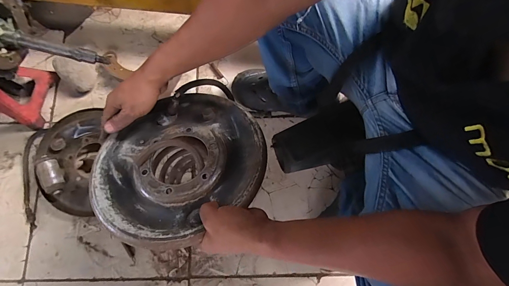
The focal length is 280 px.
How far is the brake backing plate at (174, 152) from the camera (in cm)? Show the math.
Edges: (91, 170), (266, 170)
Real size ≈ 28.1 cm
Size in pixels = 266 - 91 = 175 px
Distance from the camera = focal length × real size / size in pixels = 280 × 28.1 / 175 = 45.0 cm
